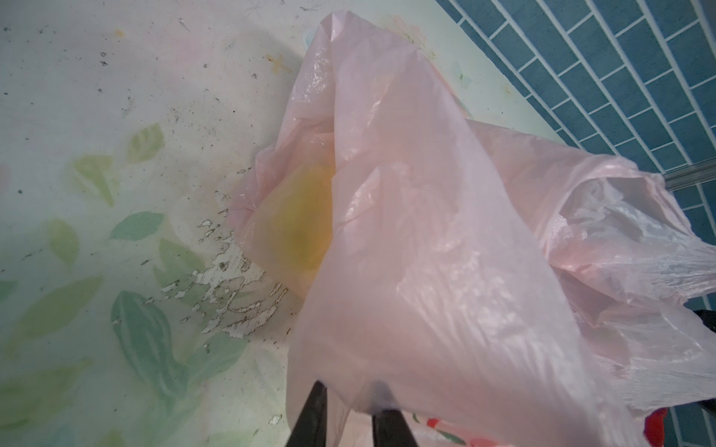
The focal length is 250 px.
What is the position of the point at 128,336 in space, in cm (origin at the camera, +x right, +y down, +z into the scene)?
(-12.5, 4.9, 14.2)

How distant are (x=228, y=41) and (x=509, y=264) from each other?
270 millimetres

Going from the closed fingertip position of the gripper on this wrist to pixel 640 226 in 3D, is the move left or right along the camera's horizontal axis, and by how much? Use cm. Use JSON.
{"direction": "right", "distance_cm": 18.1}

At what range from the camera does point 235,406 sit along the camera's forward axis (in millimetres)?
158

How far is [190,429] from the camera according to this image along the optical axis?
145 millimetres

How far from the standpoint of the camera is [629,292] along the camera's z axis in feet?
0.520

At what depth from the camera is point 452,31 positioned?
17.31 inches

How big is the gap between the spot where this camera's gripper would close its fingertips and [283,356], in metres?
0.099

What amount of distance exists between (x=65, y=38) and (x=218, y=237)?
0.495 ft

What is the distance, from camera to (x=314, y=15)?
27.8 cm

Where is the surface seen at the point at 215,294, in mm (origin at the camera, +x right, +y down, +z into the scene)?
(-89, 31, 167)

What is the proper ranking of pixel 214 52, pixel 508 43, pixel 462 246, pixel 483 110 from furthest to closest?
pixel 508 43 → pixel 483 110 → pixel 214 52 → pixel 462 246

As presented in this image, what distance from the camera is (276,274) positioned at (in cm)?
17.5

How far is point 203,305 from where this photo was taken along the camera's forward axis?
0.534ft

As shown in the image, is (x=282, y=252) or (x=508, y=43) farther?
(x=508, y=43)

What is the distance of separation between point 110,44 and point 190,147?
3.19 inches

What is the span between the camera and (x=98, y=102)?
0.532 ft

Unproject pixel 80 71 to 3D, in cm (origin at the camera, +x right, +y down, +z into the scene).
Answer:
(-17.2, -10.5, 16.1)

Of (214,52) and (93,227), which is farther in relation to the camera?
(214,52)

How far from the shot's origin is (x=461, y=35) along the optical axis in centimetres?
45.3

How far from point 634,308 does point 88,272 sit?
328 millimetres

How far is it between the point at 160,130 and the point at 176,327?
12.7 cm

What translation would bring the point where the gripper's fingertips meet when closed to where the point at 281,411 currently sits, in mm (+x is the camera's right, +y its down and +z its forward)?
(-44, 54, 76)

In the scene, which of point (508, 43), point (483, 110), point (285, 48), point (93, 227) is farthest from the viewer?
point (508, 43)

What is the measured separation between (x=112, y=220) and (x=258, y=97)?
0.141 m

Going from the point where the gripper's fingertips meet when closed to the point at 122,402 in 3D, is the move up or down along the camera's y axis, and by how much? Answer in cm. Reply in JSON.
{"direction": "down", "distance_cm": 2.8}

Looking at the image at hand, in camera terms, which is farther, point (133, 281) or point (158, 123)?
point (158, 123)
